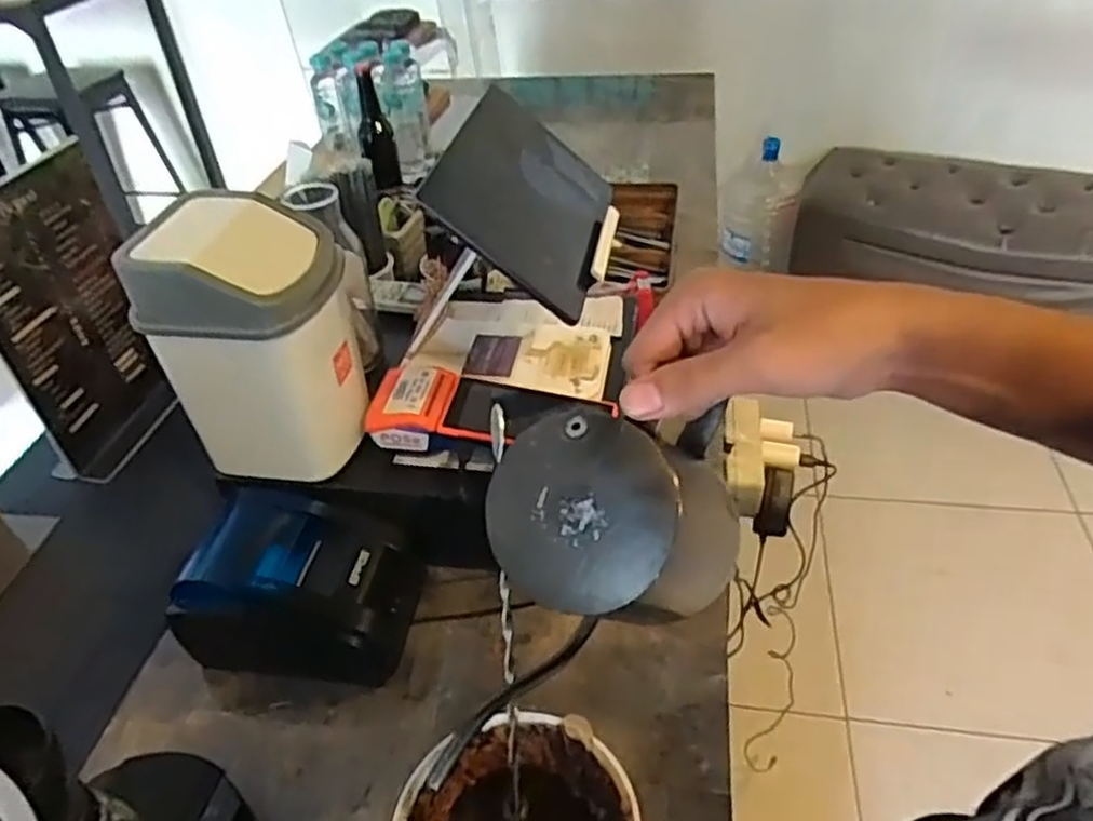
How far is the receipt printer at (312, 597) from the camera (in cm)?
68.8
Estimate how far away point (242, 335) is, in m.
0.611
